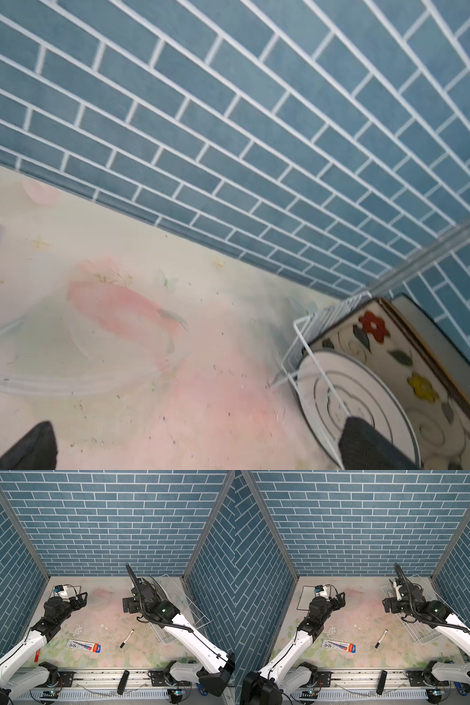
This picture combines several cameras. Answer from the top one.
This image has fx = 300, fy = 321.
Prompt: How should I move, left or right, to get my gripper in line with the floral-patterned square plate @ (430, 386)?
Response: right

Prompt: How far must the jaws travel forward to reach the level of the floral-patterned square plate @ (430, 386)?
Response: 7.3 in

